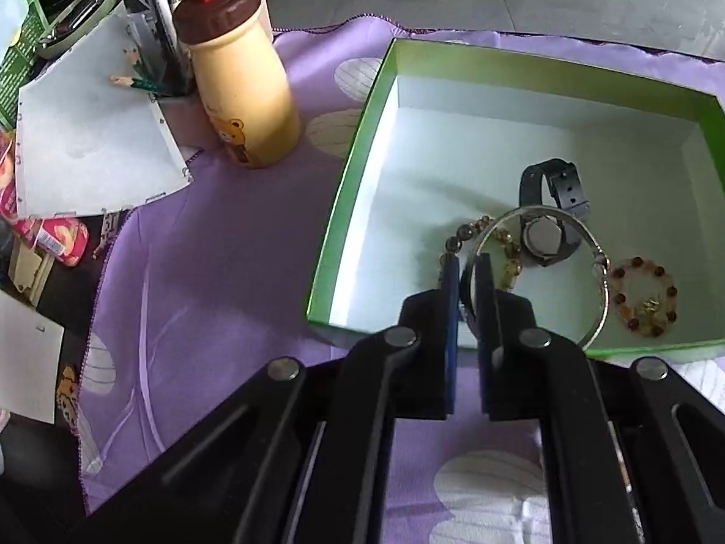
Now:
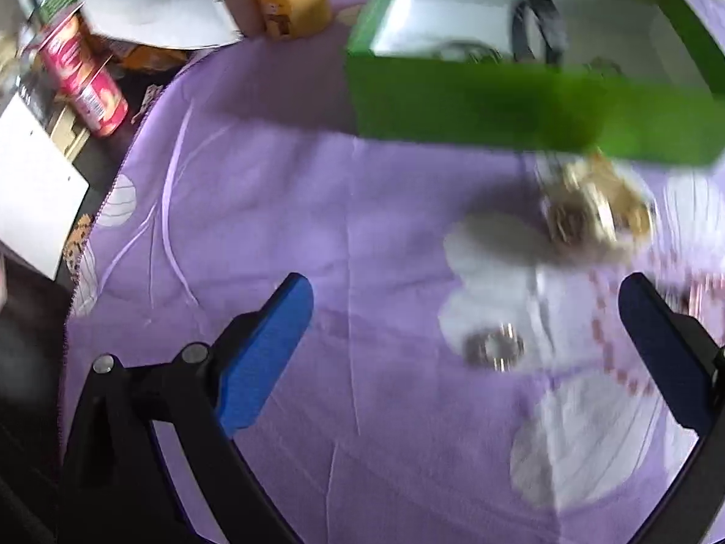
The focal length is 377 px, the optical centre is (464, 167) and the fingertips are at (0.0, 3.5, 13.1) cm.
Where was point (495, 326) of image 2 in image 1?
out of view
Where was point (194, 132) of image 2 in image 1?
[156, 303]
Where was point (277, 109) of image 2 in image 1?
[240, 290]
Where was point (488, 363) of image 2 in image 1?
out of view
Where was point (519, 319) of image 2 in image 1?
[503, 537]
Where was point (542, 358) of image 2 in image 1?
out of view
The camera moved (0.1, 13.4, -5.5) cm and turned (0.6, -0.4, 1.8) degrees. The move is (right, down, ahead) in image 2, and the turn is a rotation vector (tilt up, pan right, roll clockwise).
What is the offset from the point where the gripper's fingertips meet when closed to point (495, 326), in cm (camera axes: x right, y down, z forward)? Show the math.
Same point in image 1: out of view, so can't triangulate
Depth by eye ≈ 18.5 cm
Right of the camera ≈ 1.6 cm
Down from the camera ≈ 8.4 cm
Offset = (right, down, depth) - fingertips = (1.6, 8.4, 18.5) - (0.0, 3.5, 13.1) = (1.6, 4.9, 5.4) cm
Between the fingers? no
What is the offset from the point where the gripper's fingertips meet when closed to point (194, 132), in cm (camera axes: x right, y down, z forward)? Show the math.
Same point in image 1: (156, 303)
Lens distortion: too large to triangulate
Depth by eye ≈ 24.8 cm
Right of the camera ≈ -22.0 cm
Down from the camera ≈ -2.9 cm
Offset = (right, down, depth) - fingertips = (-22.0, -2.9, 24.8) - (0.0, 3.5, 13.1) = (-22.0, -6.4, 11.7) cm
Between the fingers? no
